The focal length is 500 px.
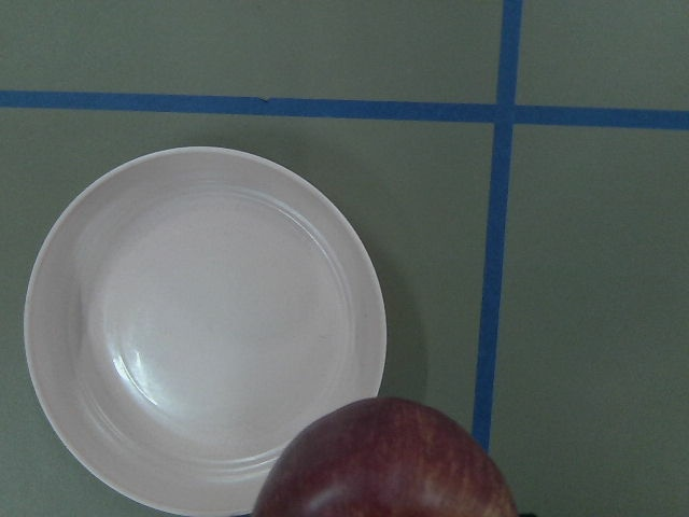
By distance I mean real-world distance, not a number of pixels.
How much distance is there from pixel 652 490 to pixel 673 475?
0.014m

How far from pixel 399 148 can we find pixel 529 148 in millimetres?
71

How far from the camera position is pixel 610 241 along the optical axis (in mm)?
276

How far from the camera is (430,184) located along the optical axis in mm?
282

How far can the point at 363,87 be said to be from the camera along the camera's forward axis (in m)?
0.282

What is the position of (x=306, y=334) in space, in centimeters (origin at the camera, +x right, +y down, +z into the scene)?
(-2.2, 4.3, 28.8)

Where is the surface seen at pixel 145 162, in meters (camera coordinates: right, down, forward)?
(-0.107, -0.053, 0.269)

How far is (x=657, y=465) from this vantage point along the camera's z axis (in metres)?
0.281

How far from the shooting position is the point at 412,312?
0.287 meters

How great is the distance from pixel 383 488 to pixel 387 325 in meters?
0.137

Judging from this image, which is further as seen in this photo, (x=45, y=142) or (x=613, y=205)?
(x=45, y=142)

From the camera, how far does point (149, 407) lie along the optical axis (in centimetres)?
29.6

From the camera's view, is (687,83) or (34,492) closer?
(687,83)

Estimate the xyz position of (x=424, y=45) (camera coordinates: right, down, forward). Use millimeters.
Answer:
(45, -119, 278)

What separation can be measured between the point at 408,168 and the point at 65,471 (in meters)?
0.283

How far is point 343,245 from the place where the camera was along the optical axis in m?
0.267

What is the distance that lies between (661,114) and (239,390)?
0.281m

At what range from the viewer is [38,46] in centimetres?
29.8

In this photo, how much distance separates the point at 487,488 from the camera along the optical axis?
160 millimetres

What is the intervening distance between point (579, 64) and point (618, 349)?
15.9 cm
